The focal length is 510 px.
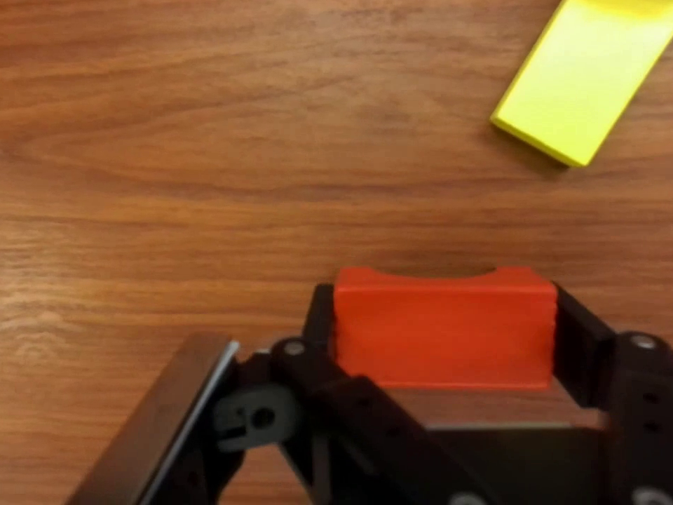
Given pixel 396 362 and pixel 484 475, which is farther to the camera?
pixel 396 362

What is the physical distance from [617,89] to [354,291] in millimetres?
94

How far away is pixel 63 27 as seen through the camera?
18.8 centimetres

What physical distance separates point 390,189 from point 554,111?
0.184ft

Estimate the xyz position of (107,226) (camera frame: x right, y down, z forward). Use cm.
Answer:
(-8.6, -1.0, 19.6)

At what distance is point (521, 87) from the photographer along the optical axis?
5.84 inches

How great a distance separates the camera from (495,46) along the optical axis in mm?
163

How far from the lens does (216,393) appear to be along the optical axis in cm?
10.5

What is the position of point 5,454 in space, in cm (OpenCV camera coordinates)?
(-13.9, 8.5, 22.0)

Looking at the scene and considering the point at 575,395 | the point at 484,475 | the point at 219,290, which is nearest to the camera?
the point at 484,475

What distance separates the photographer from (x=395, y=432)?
8.5 cm

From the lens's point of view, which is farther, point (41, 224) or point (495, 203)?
point (41, 224)

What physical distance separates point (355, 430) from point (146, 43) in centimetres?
15.9

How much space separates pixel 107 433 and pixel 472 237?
0.534ft

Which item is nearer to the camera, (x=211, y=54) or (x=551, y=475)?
(x=551, y=475)

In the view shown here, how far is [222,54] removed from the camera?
0.18m

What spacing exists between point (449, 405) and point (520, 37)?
125mm

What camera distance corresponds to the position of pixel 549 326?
142mm

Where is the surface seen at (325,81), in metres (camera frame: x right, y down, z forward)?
(-0.004, -0.058, 0.174)

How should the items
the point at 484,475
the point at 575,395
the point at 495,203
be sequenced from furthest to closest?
the point at 495,203 > the point at 575,395 > the point at 484,475

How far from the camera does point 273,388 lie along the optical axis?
11.3cm

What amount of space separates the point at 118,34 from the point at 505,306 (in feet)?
0.53

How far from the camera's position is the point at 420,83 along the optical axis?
0.17m
